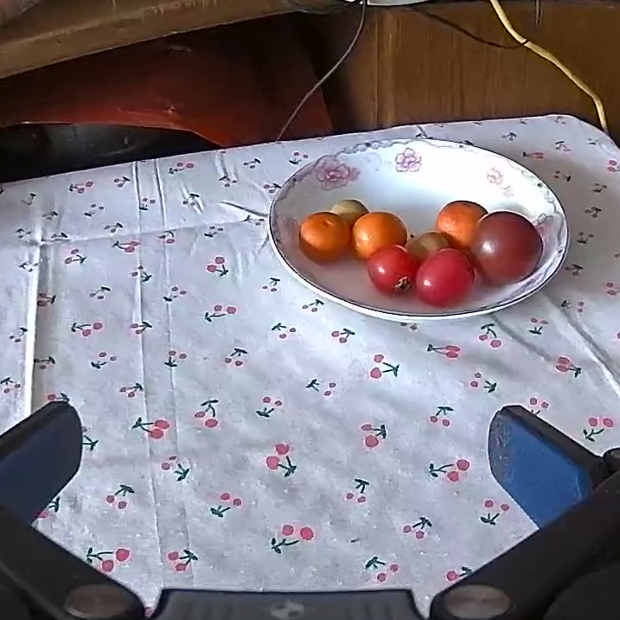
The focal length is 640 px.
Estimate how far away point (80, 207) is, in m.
0.461
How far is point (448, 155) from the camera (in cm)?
44.3
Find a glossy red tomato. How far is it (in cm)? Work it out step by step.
Position in the image: (446, 274)
Edge pixels: (419, 266), (471, 288)
Apparent size = sqrt((471 - 419)**2 + (288 - 266)**2) = 56 px
Actual size ~ 3.2 cm
Depth = focal length * actual size / apparent size = 640 * 3.2 / 56 = 36.6 cm
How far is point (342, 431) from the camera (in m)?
0.302
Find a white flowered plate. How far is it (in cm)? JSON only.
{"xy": [403, 177], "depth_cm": 44.7}
